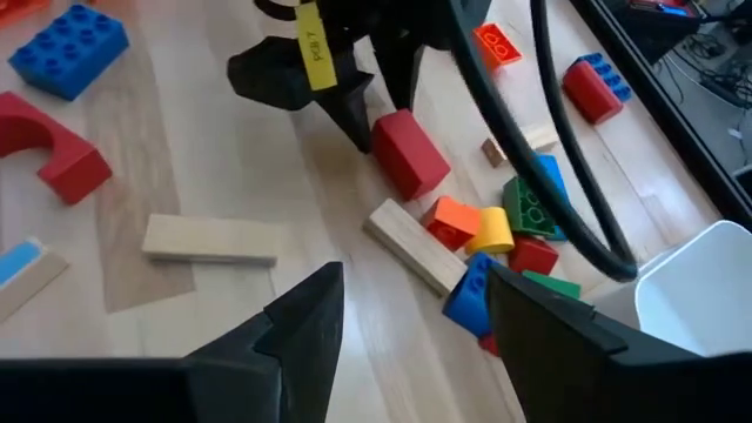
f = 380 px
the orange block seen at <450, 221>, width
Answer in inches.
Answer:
Probably around 1.4 inches.
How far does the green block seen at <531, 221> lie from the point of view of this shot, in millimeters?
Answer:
Maybe 292 millimeters.
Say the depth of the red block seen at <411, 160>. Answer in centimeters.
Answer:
That's 27.6 centimeters.
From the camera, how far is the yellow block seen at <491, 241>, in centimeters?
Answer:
27.6 centimeters, roughly.
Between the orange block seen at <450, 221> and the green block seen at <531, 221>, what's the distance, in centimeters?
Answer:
roughly 7.5 centimeters
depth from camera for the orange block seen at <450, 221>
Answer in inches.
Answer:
10.2 inches or so.
